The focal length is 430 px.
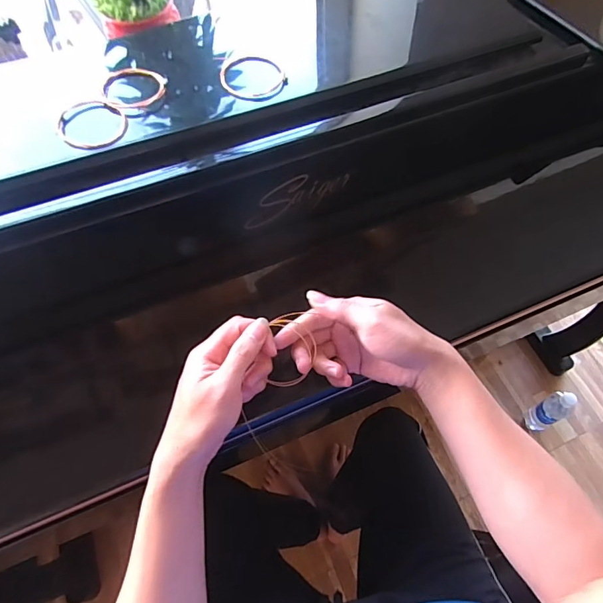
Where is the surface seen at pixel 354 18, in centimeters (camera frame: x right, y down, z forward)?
(9.5, -48.6, 75.3)

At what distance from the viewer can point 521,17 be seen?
471 millimetres

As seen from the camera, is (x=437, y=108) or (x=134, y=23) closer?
(x=437, y=108)

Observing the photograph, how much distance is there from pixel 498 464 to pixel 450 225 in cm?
119.4

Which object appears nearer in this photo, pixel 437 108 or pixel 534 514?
pixel 534 514

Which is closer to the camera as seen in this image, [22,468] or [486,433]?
[486,433]

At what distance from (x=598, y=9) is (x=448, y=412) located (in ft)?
2.078

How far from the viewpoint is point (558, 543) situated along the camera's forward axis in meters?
0.322

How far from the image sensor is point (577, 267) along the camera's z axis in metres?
1.110

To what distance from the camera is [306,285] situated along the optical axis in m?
1.436

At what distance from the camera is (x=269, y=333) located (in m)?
0.371

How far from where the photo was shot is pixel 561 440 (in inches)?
42.81

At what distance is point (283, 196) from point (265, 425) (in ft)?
0.770

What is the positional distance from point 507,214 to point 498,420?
107.3cm

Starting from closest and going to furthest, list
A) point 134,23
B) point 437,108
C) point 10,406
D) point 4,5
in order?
1. point 437,108
2. point 134,23
3. point 4,5
4. point 10,406

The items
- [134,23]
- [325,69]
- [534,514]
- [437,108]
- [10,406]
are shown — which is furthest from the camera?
[10,406]

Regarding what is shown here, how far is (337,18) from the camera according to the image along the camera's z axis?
30.13 inches

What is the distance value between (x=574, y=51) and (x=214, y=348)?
1.571 feet

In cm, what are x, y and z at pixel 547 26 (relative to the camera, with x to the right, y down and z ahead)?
(27.8, -30.9, 47.1)

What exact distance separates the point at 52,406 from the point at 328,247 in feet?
4.903

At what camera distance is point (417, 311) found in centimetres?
161.5

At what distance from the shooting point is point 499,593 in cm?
51.5

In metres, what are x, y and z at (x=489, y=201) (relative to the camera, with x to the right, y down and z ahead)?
(0.586, -0.307, 1.289)
